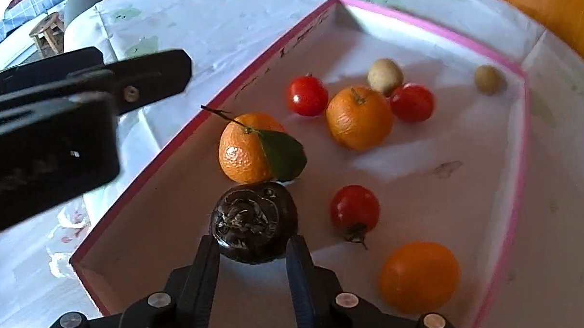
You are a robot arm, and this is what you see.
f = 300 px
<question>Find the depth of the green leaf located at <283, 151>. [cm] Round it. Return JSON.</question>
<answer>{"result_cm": 15}</answer>
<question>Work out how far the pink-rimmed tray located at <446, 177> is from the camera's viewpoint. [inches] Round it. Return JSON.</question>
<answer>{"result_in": 6}</answer>
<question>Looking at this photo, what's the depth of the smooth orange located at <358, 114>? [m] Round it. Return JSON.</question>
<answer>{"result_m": 0.15}</answer>
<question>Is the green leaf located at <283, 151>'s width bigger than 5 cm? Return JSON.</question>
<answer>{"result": false}</answer>
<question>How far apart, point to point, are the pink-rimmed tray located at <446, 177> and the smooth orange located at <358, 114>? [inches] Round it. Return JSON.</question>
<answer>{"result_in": 3}</answer>
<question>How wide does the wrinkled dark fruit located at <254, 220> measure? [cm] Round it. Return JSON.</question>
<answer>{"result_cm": 4}</answer>
